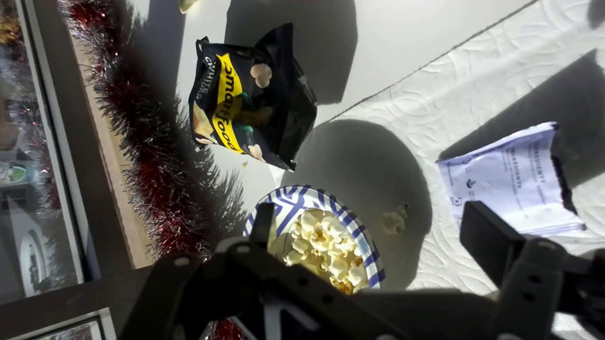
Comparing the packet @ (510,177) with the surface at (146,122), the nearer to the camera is the packet @ (510,177).
